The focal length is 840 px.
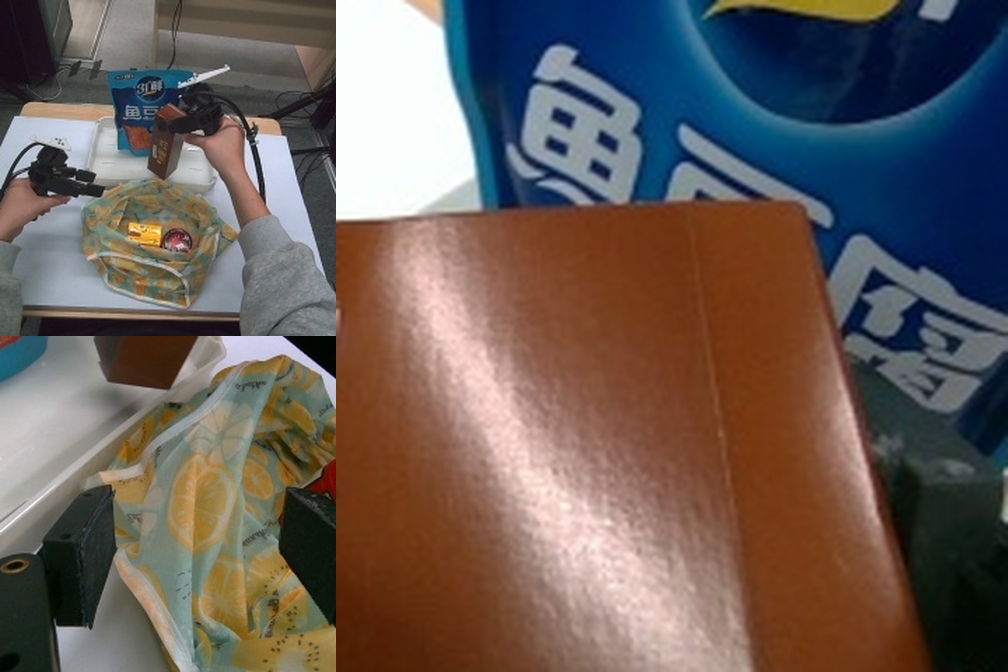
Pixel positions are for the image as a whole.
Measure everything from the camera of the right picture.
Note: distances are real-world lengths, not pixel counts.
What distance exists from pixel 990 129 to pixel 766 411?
83 mm

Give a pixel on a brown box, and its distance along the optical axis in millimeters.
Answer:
[593,511], 77 millimeters

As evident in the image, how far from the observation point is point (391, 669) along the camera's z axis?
67mm

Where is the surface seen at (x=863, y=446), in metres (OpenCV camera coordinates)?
(0.018, 0.011, 0.086)

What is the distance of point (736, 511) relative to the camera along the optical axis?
79 mm

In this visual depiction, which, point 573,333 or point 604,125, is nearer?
point 573,333

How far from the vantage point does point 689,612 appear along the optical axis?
0.241 feet

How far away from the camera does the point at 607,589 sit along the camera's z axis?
7.4cm

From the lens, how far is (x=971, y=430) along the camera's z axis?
0.614 ft

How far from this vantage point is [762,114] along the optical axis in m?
0.168

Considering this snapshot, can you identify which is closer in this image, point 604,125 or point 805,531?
point 805,531

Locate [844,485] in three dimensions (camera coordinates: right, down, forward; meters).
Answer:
(0.016, 0.014, 0.083)

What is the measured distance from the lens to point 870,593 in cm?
7.7

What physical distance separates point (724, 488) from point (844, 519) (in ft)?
0.036

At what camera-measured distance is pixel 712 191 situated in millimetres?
182

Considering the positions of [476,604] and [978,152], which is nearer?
[476,604]

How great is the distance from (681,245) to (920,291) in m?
0.082
